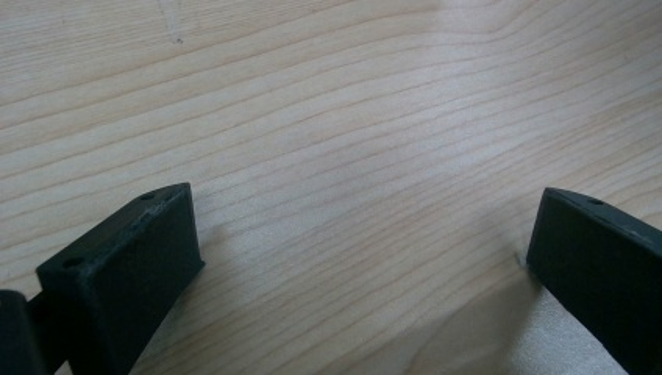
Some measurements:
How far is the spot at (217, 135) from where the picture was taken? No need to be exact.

about 11 centimeters

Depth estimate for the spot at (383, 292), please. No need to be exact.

about 9 centimeters

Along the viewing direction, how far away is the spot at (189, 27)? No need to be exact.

about 13 centimeters

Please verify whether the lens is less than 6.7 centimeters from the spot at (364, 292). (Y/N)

N

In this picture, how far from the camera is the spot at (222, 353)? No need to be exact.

about 9 centimeters

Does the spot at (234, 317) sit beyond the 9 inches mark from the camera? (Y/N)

N

